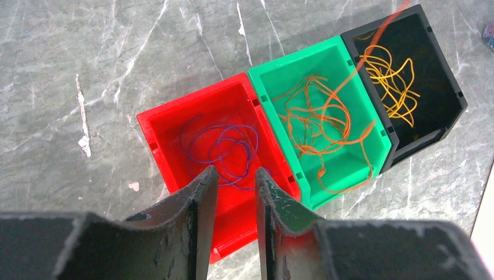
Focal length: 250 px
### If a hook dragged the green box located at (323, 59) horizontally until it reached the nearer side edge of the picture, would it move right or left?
Right.

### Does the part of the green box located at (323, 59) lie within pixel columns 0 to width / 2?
No.

